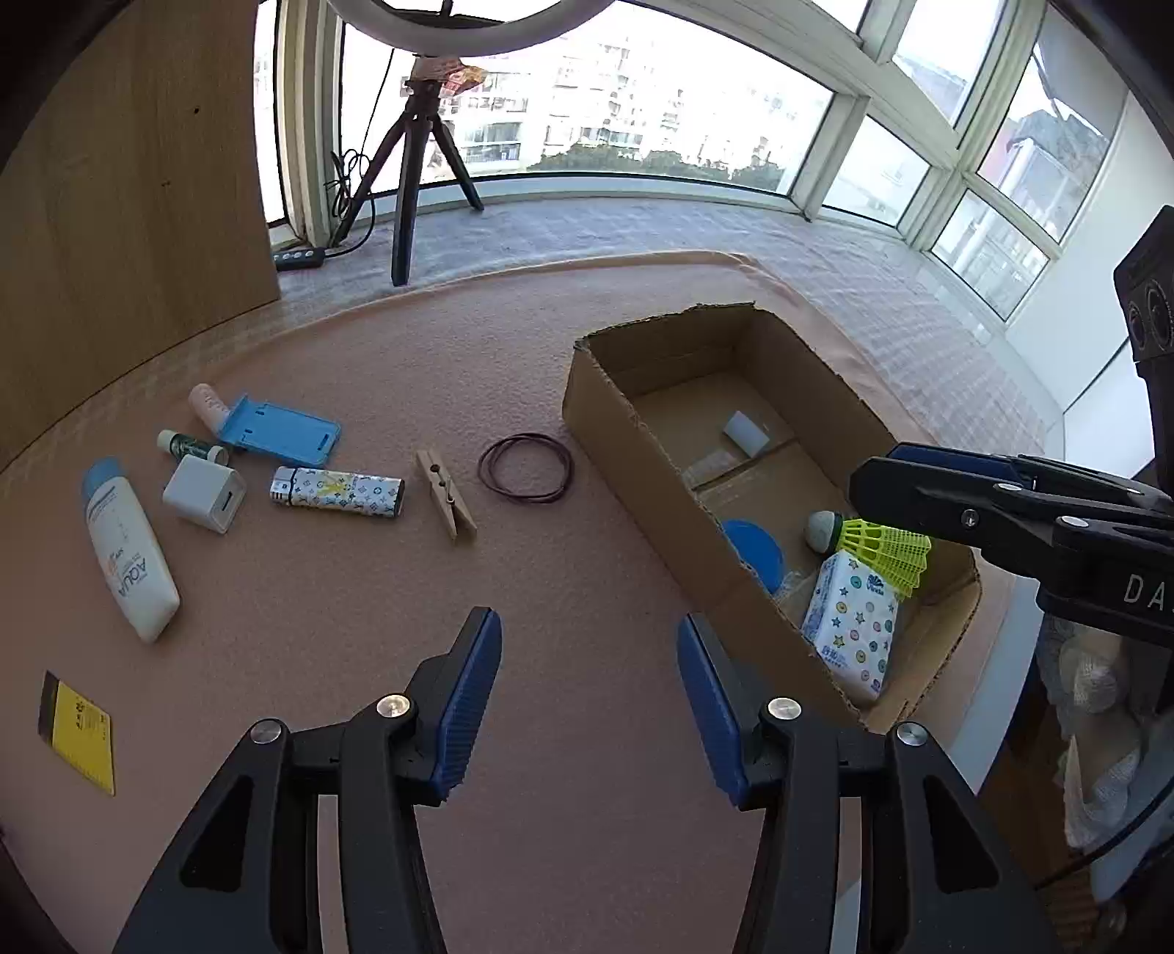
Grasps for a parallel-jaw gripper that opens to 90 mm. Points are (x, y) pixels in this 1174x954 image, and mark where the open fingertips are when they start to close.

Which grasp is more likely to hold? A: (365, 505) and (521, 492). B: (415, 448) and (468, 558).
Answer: B

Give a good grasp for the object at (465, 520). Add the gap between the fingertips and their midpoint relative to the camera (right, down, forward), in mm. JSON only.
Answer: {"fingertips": [[415, 510], [473, 485]], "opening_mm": 35, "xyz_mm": [-79, -2, 236]}

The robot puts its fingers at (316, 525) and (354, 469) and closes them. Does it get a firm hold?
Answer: Yes

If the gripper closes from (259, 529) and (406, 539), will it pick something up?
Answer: No

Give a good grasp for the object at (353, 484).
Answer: [[325, 528], [346, 465]]

